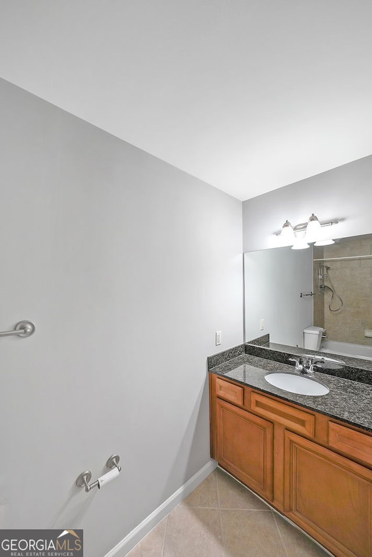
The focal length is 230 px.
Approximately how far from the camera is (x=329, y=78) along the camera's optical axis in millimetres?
1006

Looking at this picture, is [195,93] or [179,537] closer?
[195,93]

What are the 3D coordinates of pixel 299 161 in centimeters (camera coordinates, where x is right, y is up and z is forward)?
(80, 82, 165)

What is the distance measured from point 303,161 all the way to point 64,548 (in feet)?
8.53

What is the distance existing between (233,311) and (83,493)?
5.24 feet

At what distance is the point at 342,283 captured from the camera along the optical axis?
1750 millimetres

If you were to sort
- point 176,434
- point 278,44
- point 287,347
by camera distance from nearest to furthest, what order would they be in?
point 278,44 < point 176,434 < point 287,347

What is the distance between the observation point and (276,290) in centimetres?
217

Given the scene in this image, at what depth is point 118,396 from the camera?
4.40 feet

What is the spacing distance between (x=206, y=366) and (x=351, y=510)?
1097 mm

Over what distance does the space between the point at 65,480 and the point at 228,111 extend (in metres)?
2.00

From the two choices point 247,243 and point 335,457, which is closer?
point 335,457

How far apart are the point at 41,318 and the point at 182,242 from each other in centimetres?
101

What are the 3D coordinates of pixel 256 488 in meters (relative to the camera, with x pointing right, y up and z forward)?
(0.49, -1.47, 1.64)

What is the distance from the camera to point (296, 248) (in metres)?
1.94

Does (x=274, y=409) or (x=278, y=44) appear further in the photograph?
(x=274, y=409)

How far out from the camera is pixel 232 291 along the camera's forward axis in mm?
2182

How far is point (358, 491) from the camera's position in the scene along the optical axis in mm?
1184

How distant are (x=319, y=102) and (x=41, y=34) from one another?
3.93 ft

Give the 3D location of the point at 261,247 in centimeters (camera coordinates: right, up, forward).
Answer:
(71, 29, 218)

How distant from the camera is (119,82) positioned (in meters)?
1.02

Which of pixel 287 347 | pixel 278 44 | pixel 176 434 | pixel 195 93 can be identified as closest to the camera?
pixel 278 44

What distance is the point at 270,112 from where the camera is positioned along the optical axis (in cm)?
121
